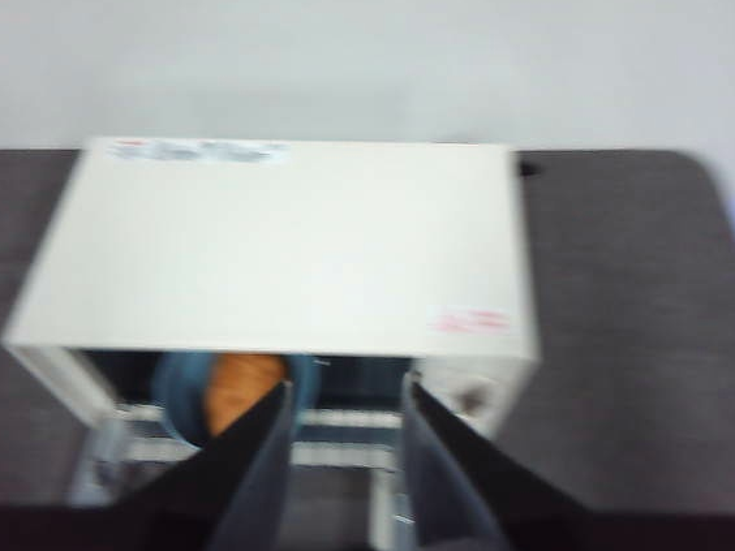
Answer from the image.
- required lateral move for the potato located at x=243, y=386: left
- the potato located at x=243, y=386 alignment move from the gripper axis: 0.083 metres to the left, 0.163 metres down
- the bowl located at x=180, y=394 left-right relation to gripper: left
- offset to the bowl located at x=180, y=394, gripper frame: 0.138 metres to the left, 0.183 metres down, 0.293 metres forward
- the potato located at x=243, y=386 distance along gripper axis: 0.273 metres
